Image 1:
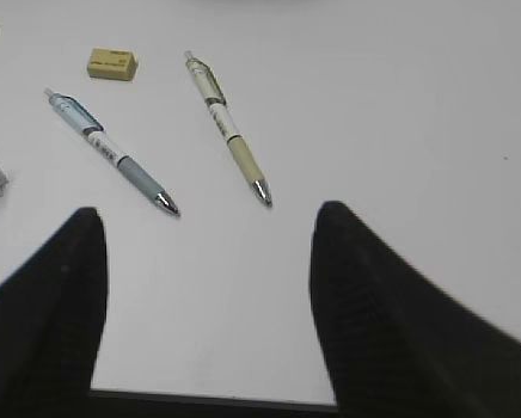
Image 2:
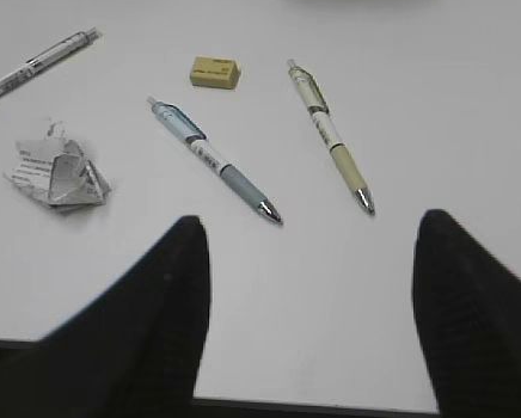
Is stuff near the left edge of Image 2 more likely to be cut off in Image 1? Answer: Yes.
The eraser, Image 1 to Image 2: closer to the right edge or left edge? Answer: Right edge.
